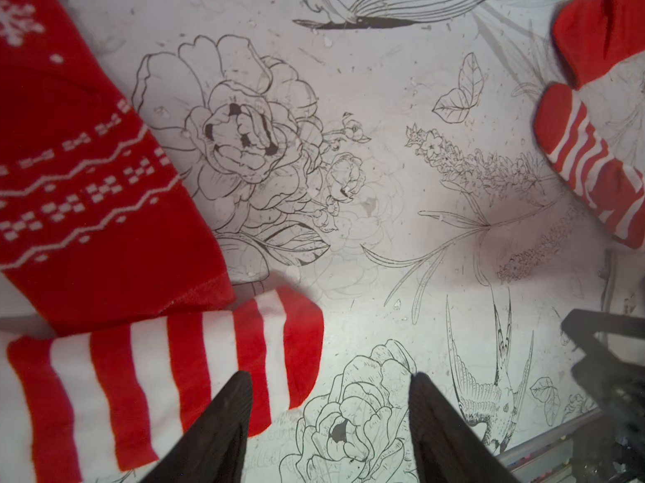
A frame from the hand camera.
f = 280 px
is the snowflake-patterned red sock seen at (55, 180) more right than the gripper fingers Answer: No.
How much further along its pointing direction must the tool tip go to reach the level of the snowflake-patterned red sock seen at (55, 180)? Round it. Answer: The axial distance from the jaws to the snowflake-patterned red sock seen at (55, 180) is 6 centimetres.
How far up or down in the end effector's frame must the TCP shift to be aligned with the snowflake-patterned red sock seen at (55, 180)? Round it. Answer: In the tool frame, the vertical correction needed to align with the snowflake-patterned red sock seen at (55, 180) is 5 centimetres up.
